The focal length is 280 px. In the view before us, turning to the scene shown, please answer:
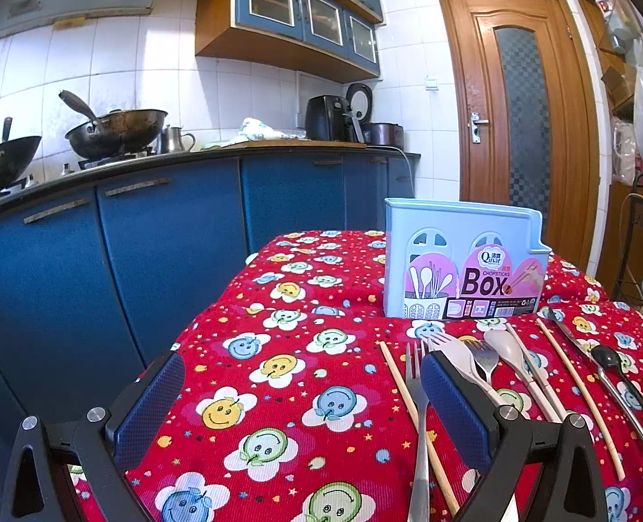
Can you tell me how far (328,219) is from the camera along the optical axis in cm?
103.6

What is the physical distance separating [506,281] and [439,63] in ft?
5.445

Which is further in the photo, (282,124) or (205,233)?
(282,124)

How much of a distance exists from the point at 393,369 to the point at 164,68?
1302mm

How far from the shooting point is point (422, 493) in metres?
0.097

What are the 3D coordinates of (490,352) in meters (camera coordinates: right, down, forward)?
(0.132, 0.069, 0.182)

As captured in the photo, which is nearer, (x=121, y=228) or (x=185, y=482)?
(x=185, y=482)

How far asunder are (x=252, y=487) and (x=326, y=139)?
1355mm

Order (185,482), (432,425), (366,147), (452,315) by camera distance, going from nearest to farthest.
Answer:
(185,482)
(432,425)
(452,315)
(366,147)

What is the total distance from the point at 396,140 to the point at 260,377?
1567mm

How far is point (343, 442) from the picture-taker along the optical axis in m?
0.137

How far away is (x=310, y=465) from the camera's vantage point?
0.123 metres

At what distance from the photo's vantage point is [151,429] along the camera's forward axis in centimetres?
6.6

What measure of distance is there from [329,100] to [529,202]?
118.6 cm

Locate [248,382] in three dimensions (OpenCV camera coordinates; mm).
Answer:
(-53, 88, 186)

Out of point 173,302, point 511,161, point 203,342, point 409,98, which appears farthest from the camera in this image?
point 409,98

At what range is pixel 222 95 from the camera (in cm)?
108.1

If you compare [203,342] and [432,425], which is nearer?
[432,425]

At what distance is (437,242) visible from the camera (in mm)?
239

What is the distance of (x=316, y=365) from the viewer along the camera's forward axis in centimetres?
20.0

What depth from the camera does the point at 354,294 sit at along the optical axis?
326 millimetres

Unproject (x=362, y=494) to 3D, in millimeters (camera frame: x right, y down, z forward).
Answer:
(22, 115, 104)

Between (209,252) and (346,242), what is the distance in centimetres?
37.5
